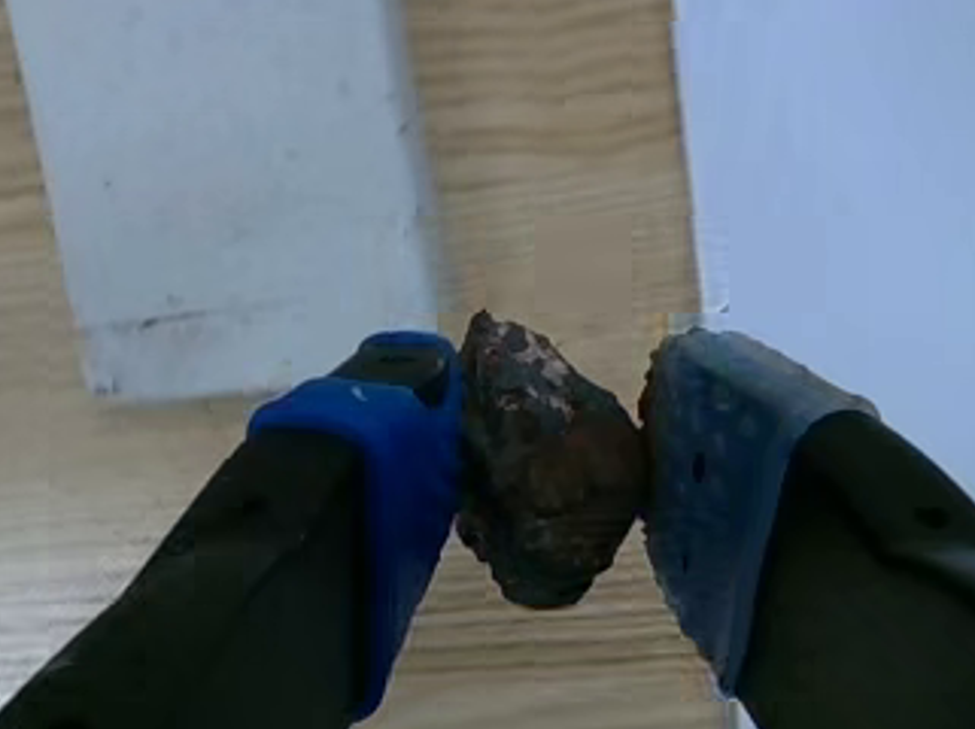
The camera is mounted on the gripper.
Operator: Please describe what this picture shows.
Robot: A gripper with blue-tipped black fingers has a dark, reddish-brown rock between its fingertips, above a wood-grained surface on which pale, flat objects lie to the left and right.
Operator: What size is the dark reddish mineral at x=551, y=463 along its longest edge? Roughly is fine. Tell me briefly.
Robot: Best guess, 3 centimeters.
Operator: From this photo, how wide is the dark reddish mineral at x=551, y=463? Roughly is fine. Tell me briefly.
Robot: I'd put it at 2 centimeters.
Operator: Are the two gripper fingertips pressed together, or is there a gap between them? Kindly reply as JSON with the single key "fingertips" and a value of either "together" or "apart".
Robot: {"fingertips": "apart"}
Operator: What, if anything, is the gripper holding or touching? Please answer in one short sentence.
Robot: The gripper is holding a dark, rough rock.
